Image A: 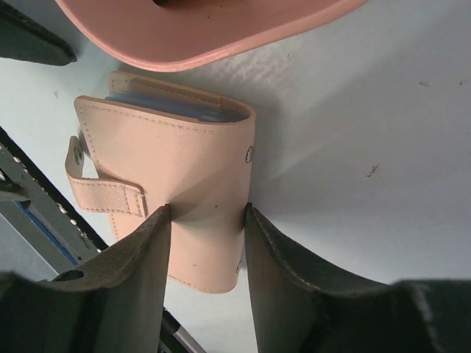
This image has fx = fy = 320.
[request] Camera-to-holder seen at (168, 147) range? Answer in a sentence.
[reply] That's 13 centimetres.
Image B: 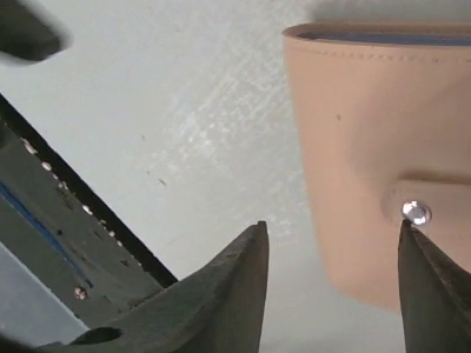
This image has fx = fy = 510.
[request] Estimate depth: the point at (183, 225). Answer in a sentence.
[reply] It's roughly 28 centimetres from the lens.
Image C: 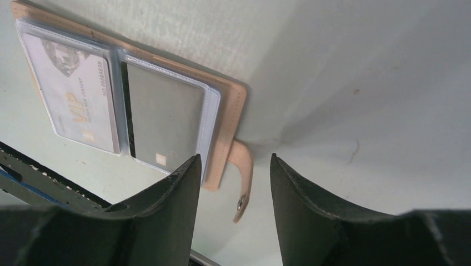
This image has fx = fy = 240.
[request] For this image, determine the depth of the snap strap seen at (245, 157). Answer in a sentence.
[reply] The depth is 17 centimetres.
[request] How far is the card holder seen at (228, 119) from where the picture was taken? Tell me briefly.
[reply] About 15 centimetres.
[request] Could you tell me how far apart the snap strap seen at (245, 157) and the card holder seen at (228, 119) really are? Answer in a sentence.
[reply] They're about 3 centimetres apart.
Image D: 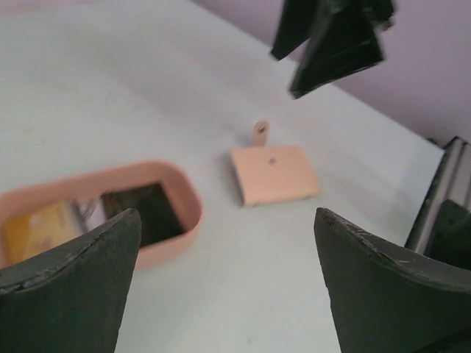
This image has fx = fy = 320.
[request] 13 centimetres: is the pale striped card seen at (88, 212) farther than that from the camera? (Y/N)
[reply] Y.
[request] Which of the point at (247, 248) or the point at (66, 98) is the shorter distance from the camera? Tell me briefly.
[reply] Should be the point at (247, 248).
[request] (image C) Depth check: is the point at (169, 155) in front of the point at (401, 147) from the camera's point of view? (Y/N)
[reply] N.
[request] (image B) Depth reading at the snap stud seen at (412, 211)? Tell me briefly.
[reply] Estimated at 15 centimetres.
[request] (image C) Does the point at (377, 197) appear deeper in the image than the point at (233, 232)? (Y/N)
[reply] N.
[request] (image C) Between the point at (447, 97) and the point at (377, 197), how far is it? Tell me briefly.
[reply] Roughly 8 centimetres in a straight line.
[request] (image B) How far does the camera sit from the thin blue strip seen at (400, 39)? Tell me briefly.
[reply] 14 centimetres or so.
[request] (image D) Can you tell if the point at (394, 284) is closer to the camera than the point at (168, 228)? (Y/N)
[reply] Y.
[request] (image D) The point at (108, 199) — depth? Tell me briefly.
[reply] Estimated at 33 centimetres.
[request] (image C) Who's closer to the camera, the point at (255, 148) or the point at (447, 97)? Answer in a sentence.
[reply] That would be the point at (447, 97).
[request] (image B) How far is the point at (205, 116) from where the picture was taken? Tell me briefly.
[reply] Maybe 22 centimetres.
